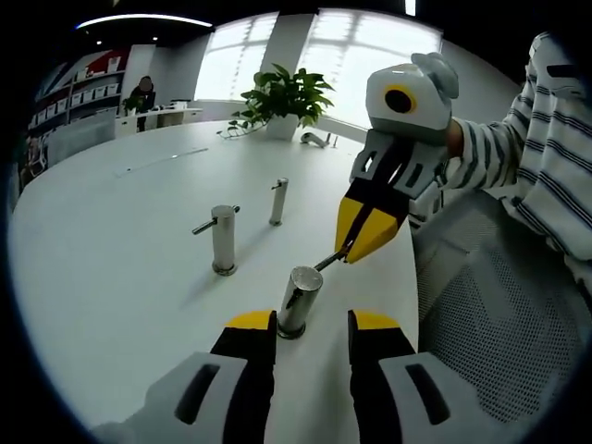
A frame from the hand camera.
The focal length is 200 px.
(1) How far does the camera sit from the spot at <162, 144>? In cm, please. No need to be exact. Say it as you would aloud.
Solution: forty-seven centimetres
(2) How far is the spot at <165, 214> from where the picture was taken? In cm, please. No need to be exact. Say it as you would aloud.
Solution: twenty-one centimetres
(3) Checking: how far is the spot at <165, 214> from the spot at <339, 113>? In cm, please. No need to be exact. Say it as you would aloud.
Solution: two hundred forty-six centimetres
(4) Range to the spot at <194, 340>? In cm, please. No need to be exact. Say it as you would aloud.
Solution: eleven centimetres
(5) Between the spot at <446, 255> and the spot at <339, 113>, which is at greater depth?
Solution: the spot at <339, 113>
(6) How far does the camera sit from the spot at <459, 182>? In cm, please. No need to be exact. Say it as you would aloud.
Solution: eighteen centimetres
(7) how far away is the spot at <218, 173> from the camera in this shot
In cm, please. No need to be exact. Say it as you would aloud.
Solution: thirty-six centimetres
